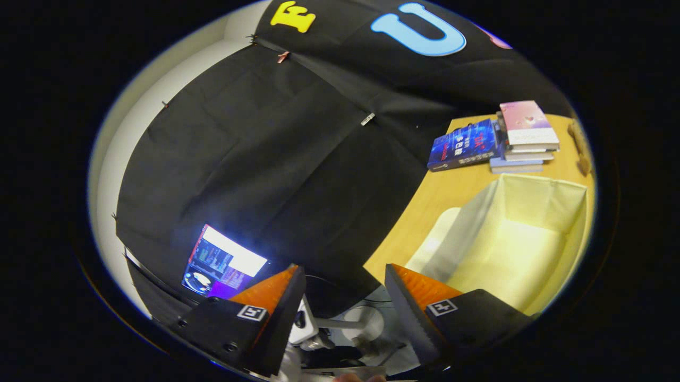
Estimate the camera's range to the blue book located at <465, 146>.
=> roughly 443 millimeters
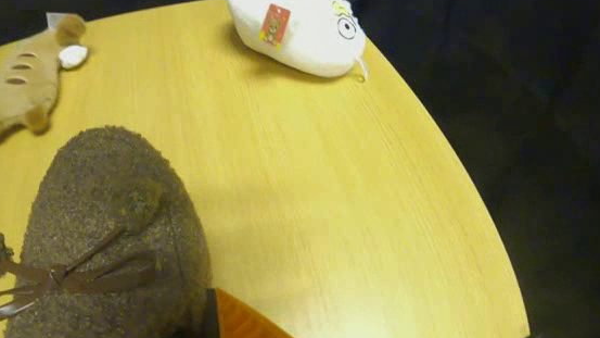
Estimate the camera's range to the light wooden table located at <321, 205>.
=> roughly 354 millimeters
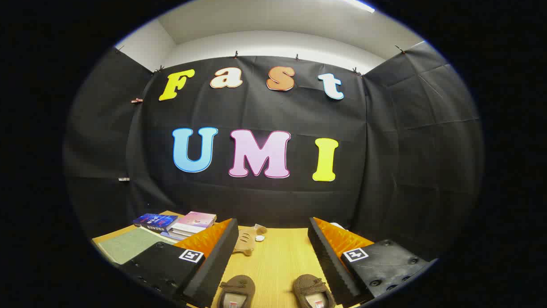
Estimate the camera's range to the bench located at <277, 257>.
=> roughly 428 millimeters
